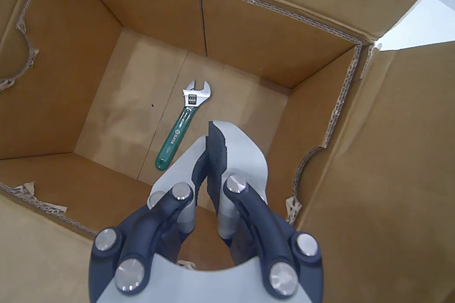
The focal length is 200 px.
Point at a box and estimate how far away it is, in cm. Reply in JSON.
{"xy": [244, 27], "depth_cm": 20.3}
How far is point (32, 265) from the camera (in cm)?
14.9
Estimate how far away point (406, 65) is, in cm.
13.5
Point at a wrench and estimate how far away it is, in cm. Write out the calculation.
Location: (182, 123)
Endpoints: (154, 163), (198, 90)
Size in the image = sqrt((198 - 154)^2 + (163 - 90)^2) = 85 px
Actual size ≈ 13.0 cm
Depth = focal length * actual size / size in the image = 200 * 13.0 / 85 = 30.6 cm
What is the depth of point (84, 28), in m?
0.25
